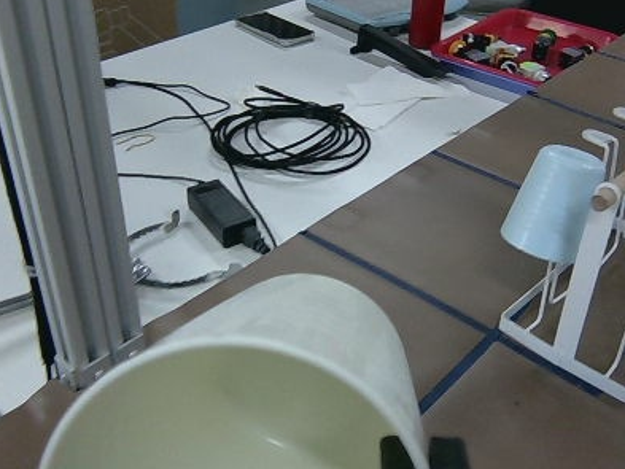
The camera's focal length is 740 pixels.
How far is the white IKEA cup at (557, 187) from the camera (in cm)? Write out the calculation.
True size ≈ 9.6 cm
Edges: (533, 254), (572, 148)
Apparent size = sqrt((572 - 533)^2 + (254 - 148)^2) = 113 px
Distance from the camera = focal length * true size / apparent size = 740 * 9.6 / 113 = 62.9 cm
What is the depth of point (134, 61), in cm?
129.9
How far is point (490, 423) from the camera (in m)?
0.58
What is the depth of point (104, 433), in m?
0.17
